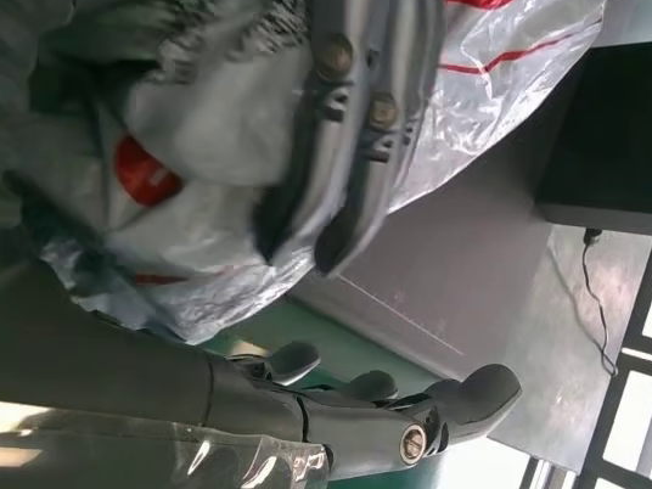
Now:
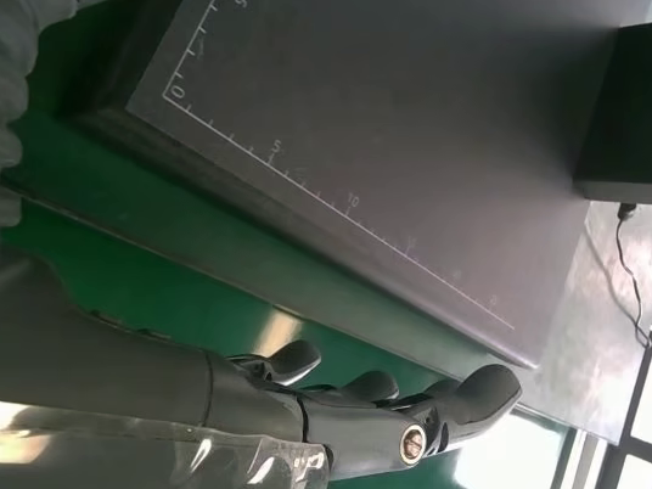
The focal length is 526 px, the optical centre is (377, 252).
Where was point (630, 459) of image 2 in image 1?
[601, 482]
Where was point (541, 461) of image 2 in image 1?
out of view
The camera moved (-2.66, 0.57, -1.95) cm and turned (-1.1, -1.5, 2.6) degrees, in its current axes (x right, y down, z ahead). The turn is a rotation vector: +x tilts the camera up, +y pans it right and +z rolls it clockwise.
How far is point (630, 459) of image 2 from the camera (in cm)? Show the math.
Same point in image 1: (601, 482)
Lens distortion: small
With the camera's turn undone = (601, 482) rotated by (1.1, 1.5, -2.6) degrees = (626, 462)
Shift in x = 626 - 630 = -4 px, too small to triangulate
Depth ≈ 255.1 cm
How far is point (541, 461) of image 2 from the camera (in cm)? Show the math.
Same point in image 1: out of view, so can't triangulate
Depth ≈ 65.2 cm
